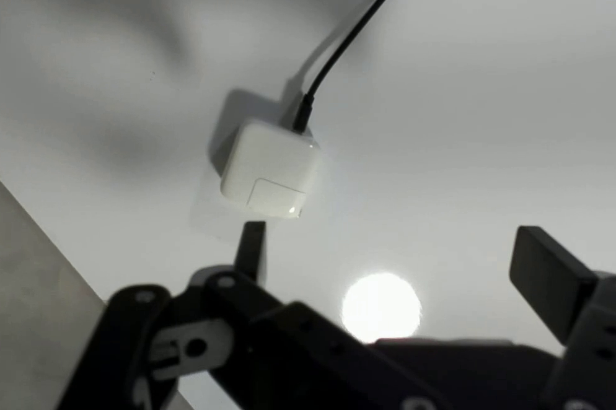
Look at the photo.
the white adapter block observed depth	23.2cm
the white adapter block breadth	4.5cm
